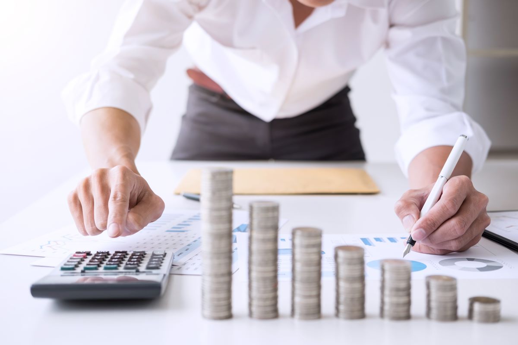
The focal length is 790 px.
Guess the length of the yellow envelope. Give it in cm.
28.7 centimetres

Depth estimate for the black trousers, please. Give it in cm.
140.2 centimetres

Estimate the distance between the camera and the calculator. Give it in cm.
74.1 centimetres

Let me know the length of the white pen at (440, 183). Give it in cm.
14.9 centimetres

